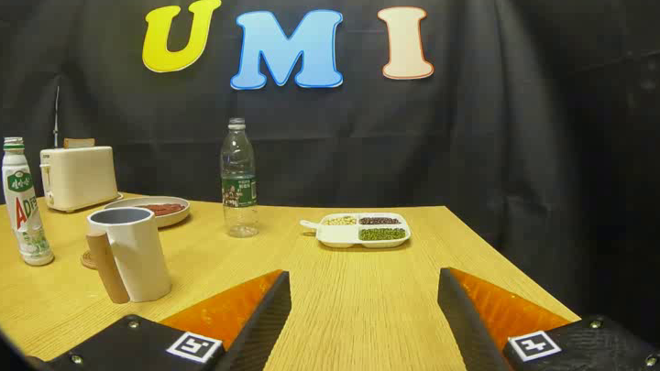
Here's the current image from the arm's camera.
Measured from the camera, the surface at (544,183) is 62.7 centimeters away.
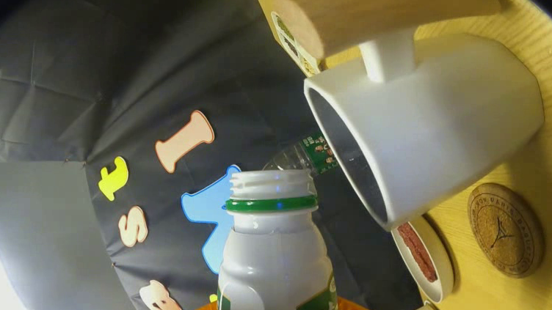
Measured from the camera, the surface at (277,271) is 7.9 centimeters away.
